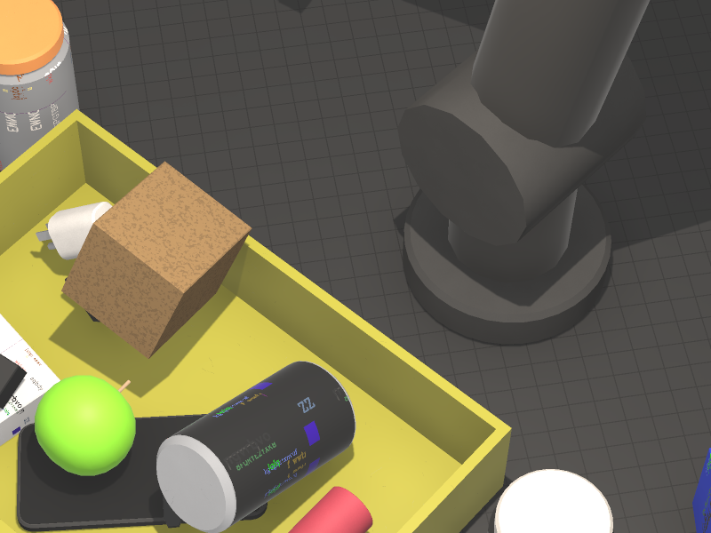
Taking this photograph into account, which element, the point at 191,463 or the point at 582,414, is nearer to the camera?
the point at 191,463

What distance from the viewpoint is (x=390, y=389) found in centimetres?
141.8

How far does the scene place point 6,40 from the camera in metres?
1.449

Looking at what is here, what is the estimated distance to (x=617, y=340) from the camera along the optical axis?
4.847ft

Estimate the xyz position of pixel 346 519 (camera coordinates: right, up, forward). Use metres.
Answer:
(-0.006, -0.158, 1.357)

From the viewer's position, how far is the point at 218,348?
1465 mm

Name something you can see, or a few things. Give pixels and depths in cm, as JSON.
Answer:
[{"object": "can", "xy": [255, 446], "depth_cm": 132.3}]

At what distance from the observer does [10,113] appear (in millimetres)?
1479

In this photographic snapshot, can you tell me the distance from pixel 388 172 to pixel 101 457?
326mm

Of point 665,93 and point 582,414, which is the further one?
point 665,93

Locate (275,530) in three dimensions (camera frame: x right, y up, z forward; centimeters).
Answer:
(-5.1, -16.9, 138.9)

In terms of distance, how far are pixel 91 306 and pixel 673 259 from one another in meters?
0.410

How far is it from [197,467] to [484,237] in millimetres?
238

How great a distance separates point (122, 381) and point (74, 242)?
99mm

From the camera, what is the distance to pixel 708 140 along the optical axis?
1.575 m

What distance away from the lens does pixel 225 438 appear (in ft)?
4.319

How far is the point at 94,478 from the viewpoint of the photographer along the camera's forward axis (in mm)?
1398

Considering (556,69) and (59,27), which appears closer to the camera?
(556,69)
